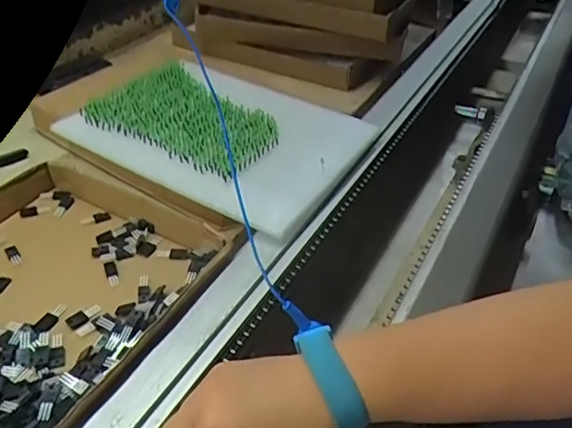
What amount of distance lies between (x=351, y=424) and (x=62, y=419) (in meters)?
0.19

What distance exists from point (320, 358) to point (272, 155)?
0.28 metres

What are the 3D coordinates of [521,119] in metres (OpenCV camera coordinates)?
(0.259, -0.104, 0.590)

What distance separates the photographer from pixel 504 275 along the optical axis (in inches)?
24.38

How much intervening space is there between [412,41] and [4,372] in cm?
76.1

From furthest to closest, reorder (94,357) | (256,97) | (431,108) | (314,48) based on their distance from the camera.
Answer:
(431,108), (314,48), (256,97), (94,357)

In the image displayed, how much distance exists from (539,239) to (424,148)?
16.25 inches

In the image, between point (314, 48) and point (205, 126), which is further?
point (314, 48)

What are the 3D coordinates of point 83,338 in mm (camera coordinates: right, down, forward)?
(-157, 97, 416)

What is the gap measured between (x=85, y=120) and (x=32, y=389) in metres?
0.32

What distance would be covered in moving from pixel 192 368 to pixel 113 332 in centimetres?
7.6

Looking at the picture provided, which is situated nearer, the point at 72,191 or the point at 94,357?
the point at 94,357

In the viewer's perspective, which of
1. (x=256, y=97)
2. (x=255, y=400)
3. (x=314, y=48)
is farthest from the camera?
(x=314, y=48)

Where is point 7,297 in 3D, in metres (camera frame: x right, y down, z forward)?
(-0.232, 0.070, 0.448)

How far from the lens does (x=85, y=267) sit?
47.8 centimetres

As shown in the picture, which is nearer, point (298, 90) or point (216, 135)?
point (216, 135)

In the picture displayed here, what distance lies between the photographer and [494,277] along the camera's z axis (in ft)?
2.06

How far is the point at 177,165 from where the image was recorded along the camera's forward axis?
543 mm

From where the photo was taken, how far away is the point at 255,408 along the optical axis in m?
0.28

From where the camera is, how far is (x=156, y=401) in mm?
366

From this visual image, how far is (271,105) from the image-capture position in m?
0.61

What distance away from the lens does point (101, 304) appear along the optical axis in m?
0.44

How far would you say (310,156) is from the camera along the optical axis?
550 millimetres
